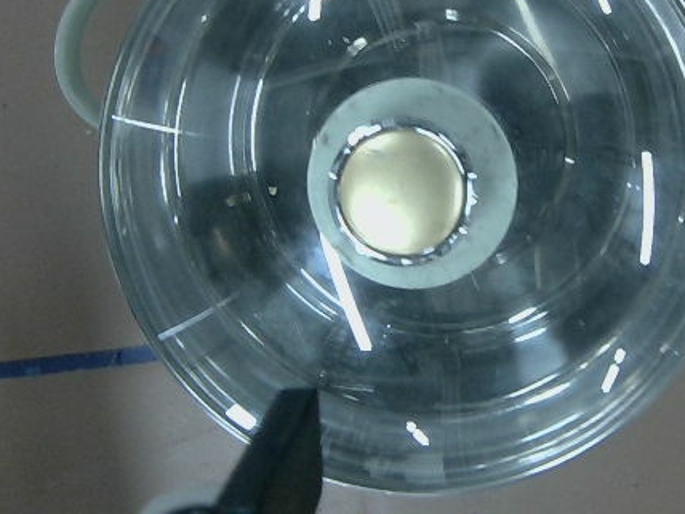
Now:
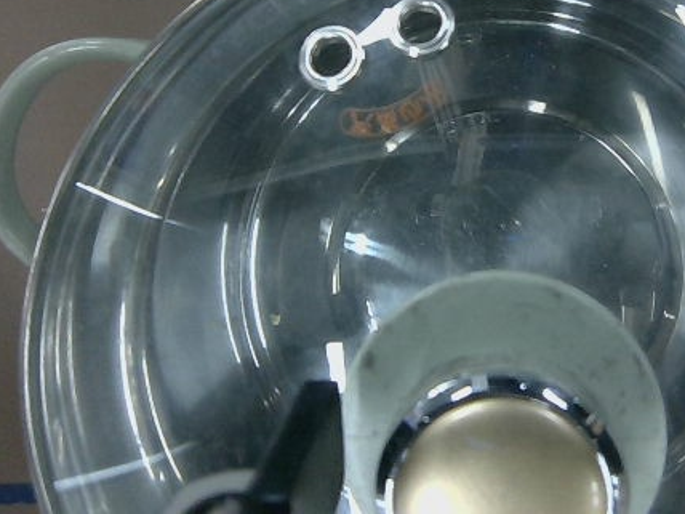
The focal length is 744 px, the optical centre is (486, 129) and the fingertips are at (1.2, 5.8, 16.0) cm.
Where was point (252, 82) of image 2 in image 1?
out of view
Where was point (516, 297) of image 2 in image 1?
[413, 92]
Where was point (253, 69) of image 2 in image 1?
out of view
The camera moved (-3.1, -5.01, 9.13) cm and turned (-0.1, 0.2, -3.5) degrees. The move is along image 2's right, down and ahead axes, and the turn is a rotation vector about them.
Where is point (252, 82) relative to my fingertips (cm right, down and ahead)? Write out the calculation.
Same point in image 1: out of view, so can't triangulate
Depth ≈ 20.1 cm
Right of the camera = (x − centre x) × depth / focal length = (252 − 486) × 20.1 / 744 = -6.3 cm
Down from the camera = (y − centre y) × depth / focal length = (82 − 129) × 20.1 / 744 = -1.3 cm
Offset = (right, down, depth) − fingertips = (-6.3, -1.3, 20.1) − (1.2, 5.8, 16.0) = (-7.5, -7.1, 4.1) cm
Between the fingers? no
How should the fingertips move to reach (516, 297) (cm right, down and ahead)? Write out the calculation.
Same point in image 1: (413, 92)
Lens distortion: small
Corrected for the turn = (413, 92) rotated by (0.1, -0.2, 3.5) degrees = (413, 86)
Disparity in y = 86 − 297 = -211 px
Pixels from centre = 86 − 129 = -43 px
Depth = (focal length × move down − pixels from centre × move ahead) / disparity = (744 × (-5.01) − (-43) × 9.13) / (-211) = (-3727.44 − (-392.59)) / (-211) = -3334.85 / (-211) = 15.8 cm
Right of the camera = (x − centre x) × depth / focal length = (516 − 486) × 15.8 / 744 = 0.6 cm
Down from the camera = (y − centre y) × depth / focal length = (297 − 129) × 15.8 / 744 = 3.6 cm
Offset = (right, down, depth) − fingertips = (0.6, 3.6, 15.8) − (1.2, 5.8, 16.0) = (-0.6, -2.2, -0.2) cm
Between the fingers? no
